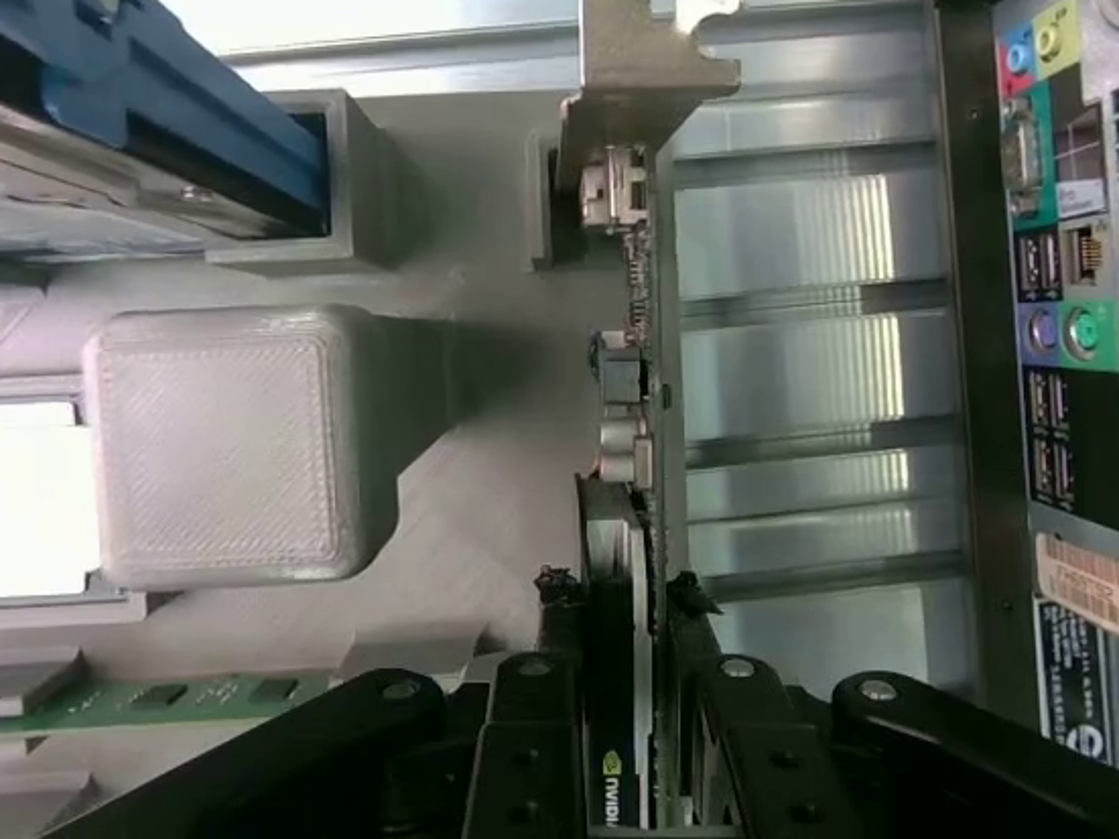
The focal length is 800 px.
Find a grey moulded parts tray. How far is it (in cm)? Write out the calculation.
Position in the image: (258, 431)
Endpoints: (261, 306), (276, 582)
Span in pixels = sqrt((276 - 261)^2 + (582 - 306)^2) = 276 px
Real span ≈ 2.9 cm
Distance from the camera = focal length * real span / span in pixels = 800 * 2.9 / 276 = 8.4 cm
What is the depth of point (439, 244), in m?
0.222
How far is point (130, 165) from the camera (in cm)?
11.5
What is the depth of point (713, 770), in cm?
9.1
